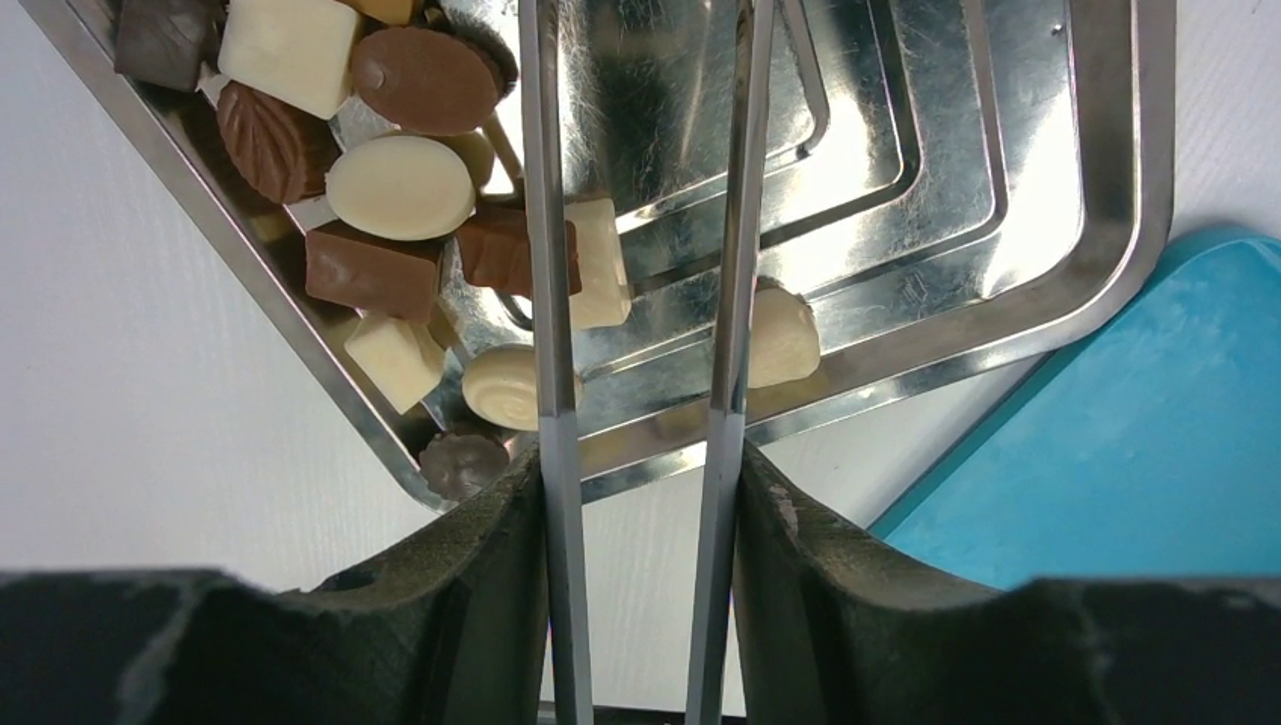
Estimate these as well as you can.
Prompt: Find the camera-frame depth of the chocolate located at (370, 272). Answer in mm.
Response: The depth of the chocolate located at (370, 272) is 183 mm.

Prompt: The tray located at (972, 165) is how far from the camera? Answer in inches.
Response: The tray located at (972, 165) sits 7.4 in from the camera.

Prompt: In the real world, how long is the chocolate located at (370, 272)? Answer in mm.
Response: The longest side of the chocolate located at (370, 272) is approximately 36 mm.

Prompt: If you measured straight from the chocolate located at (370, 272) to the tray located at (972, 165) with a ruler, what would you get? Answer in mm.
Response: In the real scene, the chocolate located at (370, 272) and the tray located at (972, 165) are separated by 174 mm, point to point.

